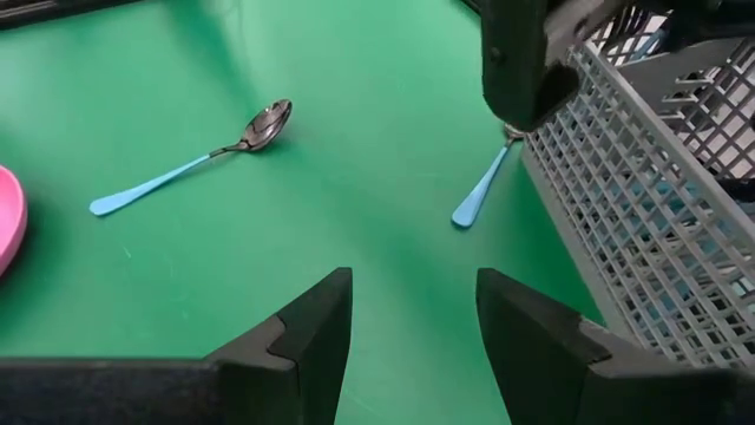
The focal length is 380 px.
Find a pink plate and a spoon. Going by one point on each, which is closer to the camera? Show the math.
Pink plate: at (12, 193), depth: about 32.2 cm
Spoon: at (266, 124), depth: about 36.1 cm
Comparison: 32.2 < 36.1
Closer to the camera: pink plate
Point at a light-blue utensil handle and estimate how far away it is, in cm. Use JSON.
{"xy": [116, 201], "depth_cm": 34.0}
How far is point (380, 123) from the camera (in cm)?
39.1
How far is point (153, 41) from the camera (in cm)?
49.8
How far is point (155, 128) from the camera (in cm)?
39.9
